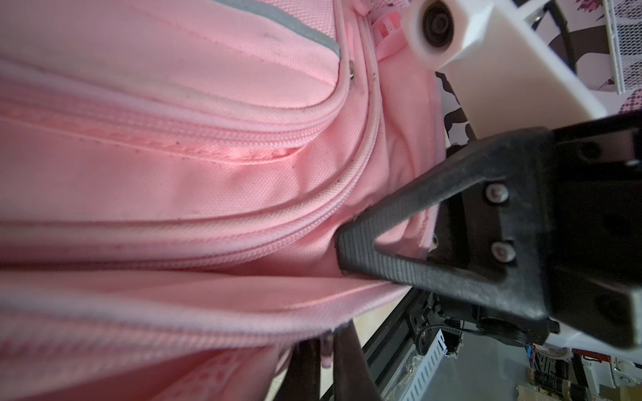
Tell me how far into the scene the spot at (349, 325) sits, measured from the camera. Around 8.0 centimeters.
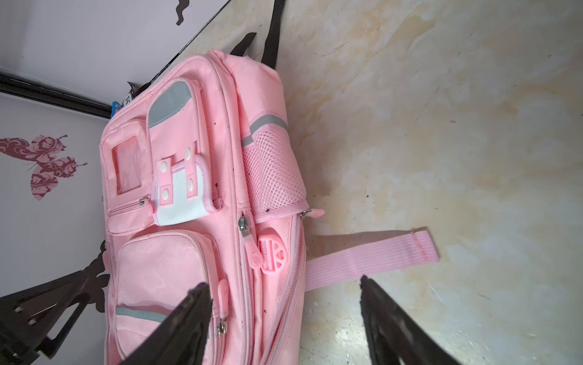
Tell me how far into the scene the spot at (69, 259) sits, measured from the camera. Around 58.2 centimeters.
